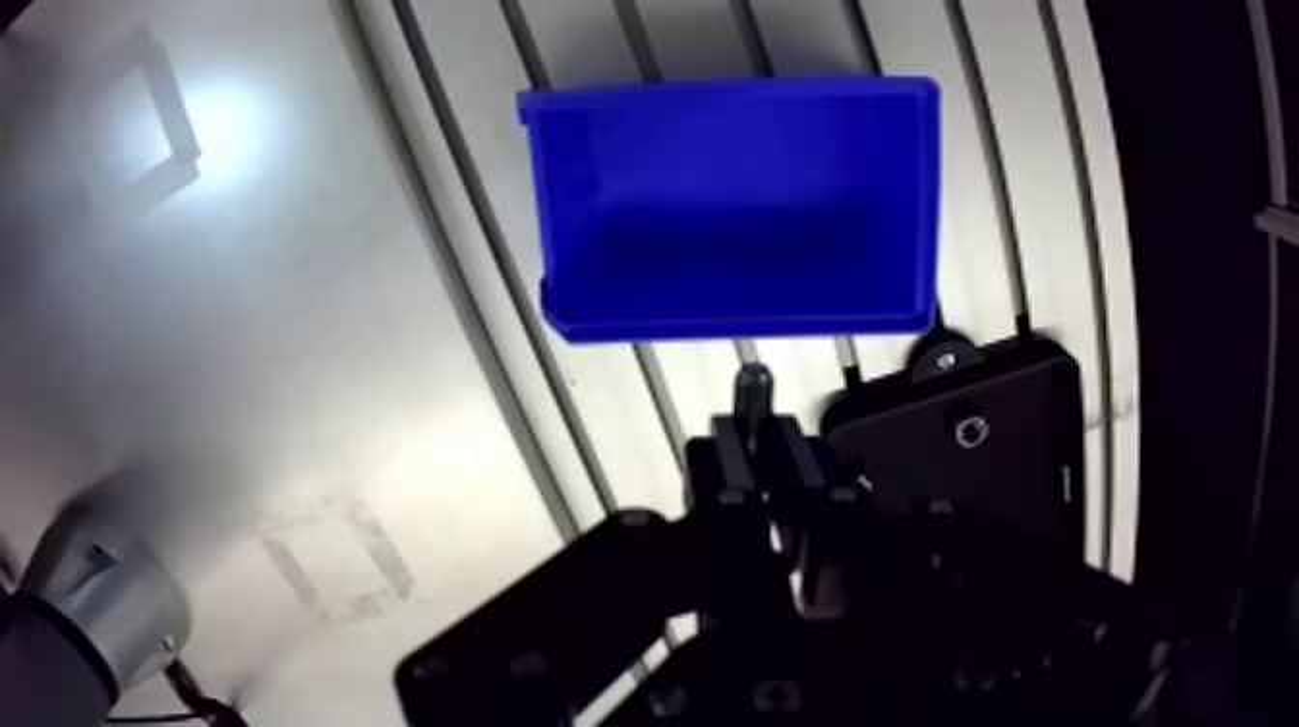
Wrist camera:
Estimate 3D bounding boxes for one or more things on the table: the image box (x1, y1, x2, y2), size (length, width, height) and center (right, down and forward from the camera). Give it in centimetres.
- blue plastic bin: [520, 77, 939, 342], [16.3, 10.3, 6.8], [3.3, -7.0, 30.9] cm

